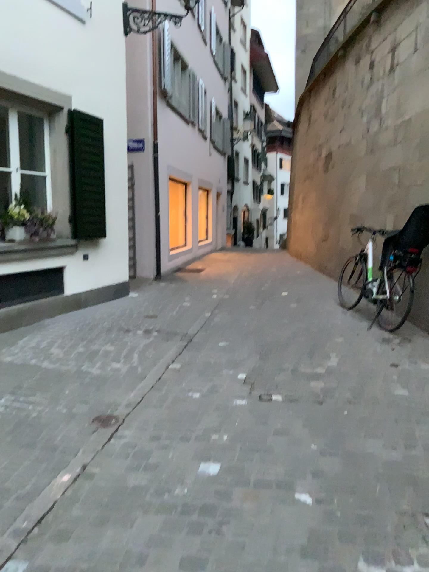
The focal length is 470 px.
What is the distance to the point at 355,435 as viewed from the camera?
2783mm

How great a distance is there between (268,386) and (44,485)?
1807 mm

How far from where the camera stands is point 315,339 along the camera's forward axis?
4.89 m

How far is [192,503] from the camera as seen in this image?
2.15 m

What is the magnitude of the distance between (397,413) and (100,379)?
7.17 feet

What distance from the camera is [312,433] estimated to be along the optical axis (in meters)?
2.82

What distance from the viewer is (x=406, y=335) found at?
4.88 meters

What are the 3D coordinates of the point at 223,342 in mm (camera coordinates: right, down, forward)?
(101, 640, 4879)

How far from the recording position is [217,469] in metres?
2.44

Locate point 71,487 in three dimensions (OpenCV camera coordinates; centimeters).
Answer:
(-69, 101, 231)

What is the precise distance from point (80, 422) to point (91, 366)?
1.05 meters

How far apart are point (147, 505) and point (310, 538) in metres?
0.73

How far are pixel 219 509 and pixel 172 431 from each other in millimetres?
840

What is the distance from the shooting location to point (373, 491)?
2213mm

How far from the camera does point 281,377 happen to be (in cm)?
381

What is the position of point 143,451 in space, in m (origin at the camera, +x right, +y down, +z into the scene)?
(-0.39, 0.96, 2.65)

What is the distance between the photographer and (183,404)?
10.8 feet
